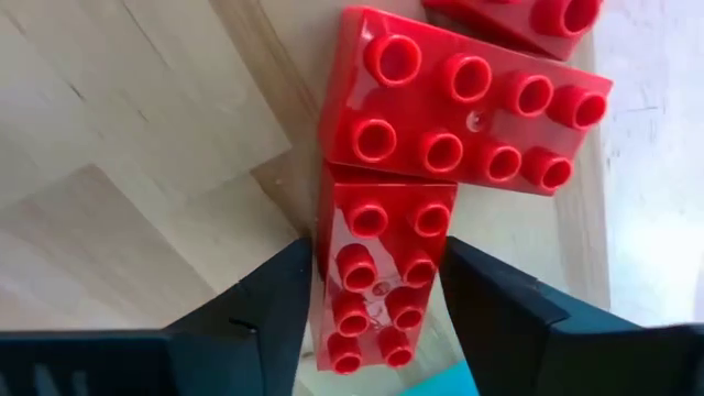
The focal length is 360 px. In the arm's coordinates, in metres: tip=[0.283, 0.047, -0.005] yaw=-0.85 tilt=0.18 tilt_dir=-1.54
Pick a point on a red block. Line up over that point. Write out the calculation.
Red block: pixel (453, 109)
Spot straight below the gripper: (384, 257)
Gap right in the picture: about 0.010 m
Gap up in the picture: about 0.047 m
Picture right, in the arm's axes = (cos(yaw), sin(yaw)) = (cos(-0.85), sin(-0.85)) = (0.660, -0.751)
Picture up, in the arm's axes = (-sin(yaw), cos(yaw)) = (0.751, 0.660)
Move = gap right * picture right + gap up * picture up = 0.010 * (0.660, -0.751) + 0.047 * (0.751, 0.660) = (0.042, 0.024) m
Goal = tip + move = (0.283, 0.047) + (0.042, 0.024) = (0.325, 0.071) m
Length of the move = sqrt(0.042^2 + 0.024^2) = 0.048 m
Already lined up (within 0.02 m)? 0.048 >= 0.02, so no
